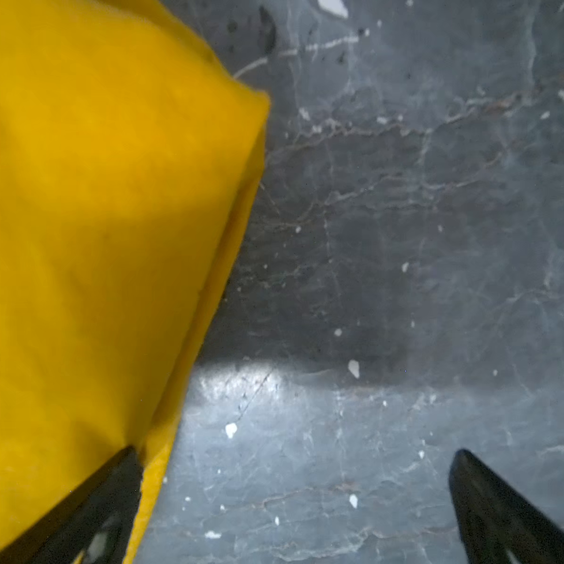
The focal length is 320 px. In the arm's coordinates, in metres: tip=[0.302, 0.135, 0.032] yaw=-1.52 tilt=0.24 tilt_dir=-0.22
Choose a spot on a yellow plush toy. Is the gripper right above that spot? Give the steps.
Yellow plush toy: pixel (64, 130)
Spot straight below the gripper: (300, 412)
Gap right in the image: about -0.060 m
Gap up in the image: about 0.087 m
Image right, in the arm's axes = (cos(yaw), sin(yaw)) = (cos(-1.52), sin(-1.52)) = (0.051, -0.999)
Image up, in the arm's axes = (-sin(yaw), cos(yaw)) = (0.999, 0.051)
Move = gap right * image right + gap up * image up = -0.060 * (0.051, -0.999) + 0.087 * (0.999, 0.051) = (0.084, 0.064) m
New position = tip + move = (0.302, 0.135) + (0.084, 0.064) = (0.386, 0.199) m
Length of the move = sqrt(0.084^2 + 0.064^2) = 0.106 m
Lined up (within 0.02 m)? 0.106 >= 0.02, so no
